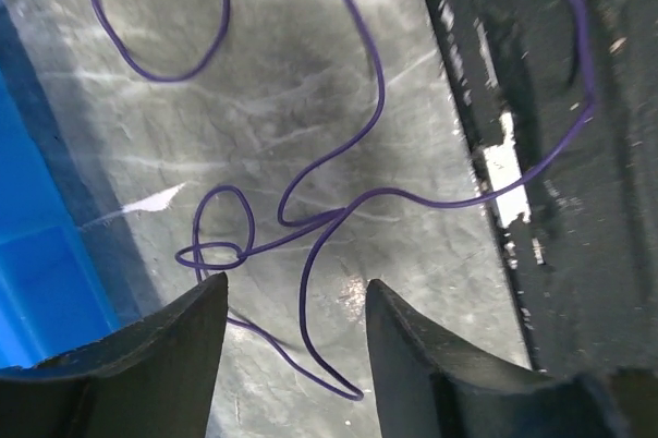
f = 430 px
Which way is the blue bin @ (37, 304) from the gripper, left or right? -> left
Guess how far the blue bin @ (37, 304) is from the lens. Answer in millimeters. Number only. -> 131
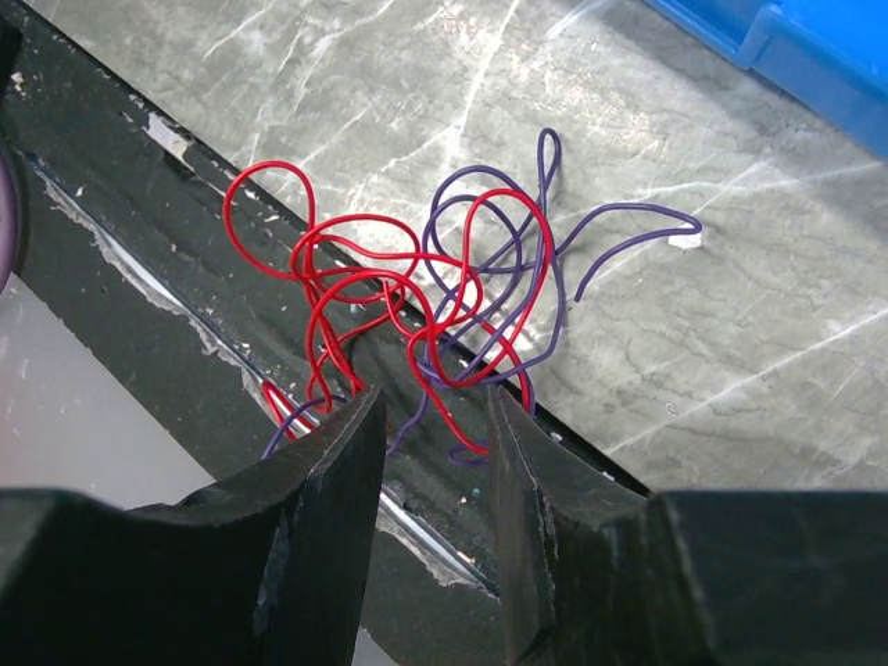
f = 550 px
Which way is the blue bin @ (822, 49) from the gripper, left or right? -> right
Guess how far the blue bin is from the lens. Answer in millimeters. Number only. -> 107
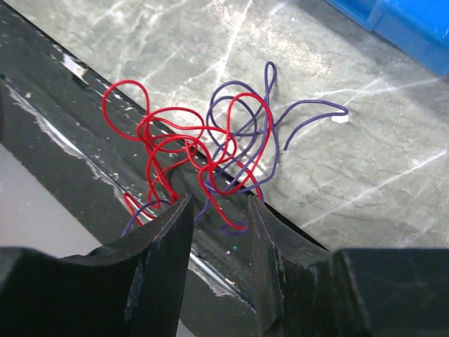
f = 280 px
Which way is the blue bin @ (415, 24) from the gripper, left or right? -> right
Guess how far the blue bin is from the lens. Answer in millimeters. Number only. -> 105
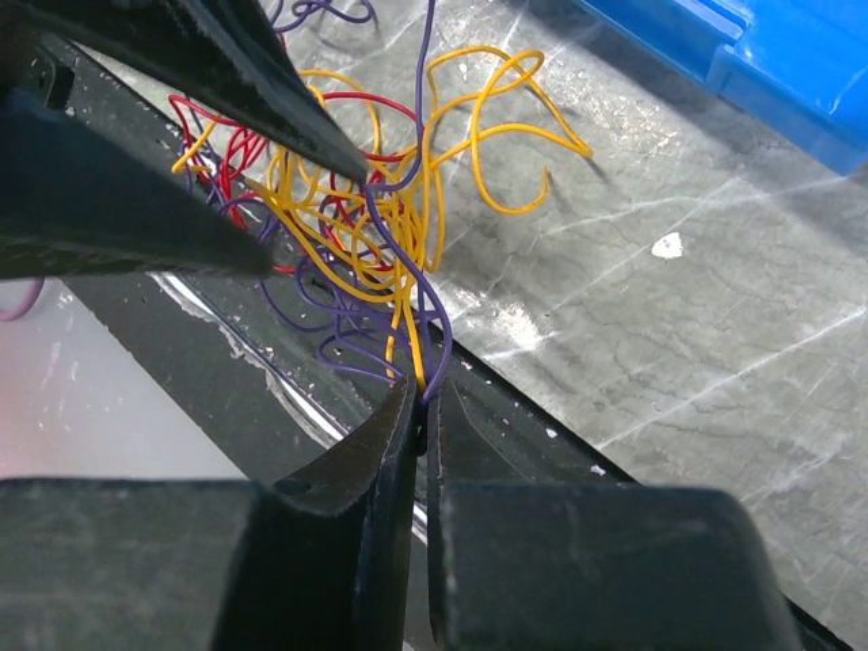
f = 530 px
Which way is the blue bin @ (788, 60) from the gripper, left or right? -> right
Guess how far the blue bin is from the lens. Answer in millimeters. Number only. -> 115
